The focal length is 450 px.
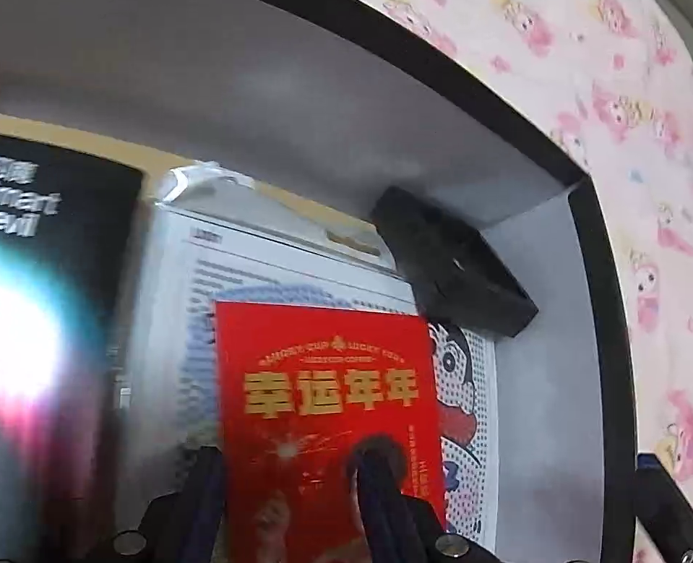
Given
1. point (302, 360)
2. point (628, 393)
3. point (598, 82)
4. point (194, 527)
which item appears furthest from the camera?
point (598, 82)

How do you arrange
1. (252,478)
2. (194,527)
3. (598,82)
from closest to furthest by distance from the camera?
(194,527) < (252,478) < (598,82)

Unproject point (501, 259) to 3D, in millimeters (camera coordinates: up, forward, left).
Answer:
(14, 239, -87)

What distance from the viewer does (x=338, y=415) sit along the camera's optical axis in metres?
0.138

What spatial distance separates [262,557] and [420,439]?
7.2cm

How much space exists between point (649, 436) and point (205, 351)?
341mm

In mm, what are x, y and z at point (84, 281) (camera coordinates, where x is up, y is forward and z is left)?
(2, 104, 69)

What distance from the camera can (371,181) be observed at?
0.642ft

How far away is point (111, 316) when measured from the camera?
4.20 inches

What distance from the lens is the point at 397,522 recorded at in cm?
7.7

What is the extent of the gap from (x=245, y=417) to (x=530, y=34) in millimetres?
523

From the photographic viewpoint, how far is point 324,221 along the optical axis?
7.04 inches

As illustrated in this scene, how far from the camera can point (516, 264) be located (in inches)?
9.04

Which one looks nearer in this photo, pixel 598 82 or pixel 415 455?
pixel 415 455

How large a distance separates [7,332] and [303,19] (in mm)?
123

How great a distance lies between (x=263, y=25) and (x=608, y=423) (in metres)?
0.199

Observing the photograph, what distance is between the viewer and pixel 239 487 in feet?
0.369

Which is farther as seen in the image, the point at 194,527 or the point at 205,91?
the point at 205,91

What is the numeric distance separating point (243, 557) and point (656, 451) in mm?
335

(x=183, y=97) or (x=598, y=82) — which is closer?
(x=183, y=97)

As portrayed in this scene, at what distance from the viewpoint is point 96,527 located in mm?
85

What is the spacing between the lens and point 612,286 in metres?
0.179

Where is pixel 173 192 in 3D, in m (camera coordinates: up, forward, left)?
(0.030, 0.133, 0.054)
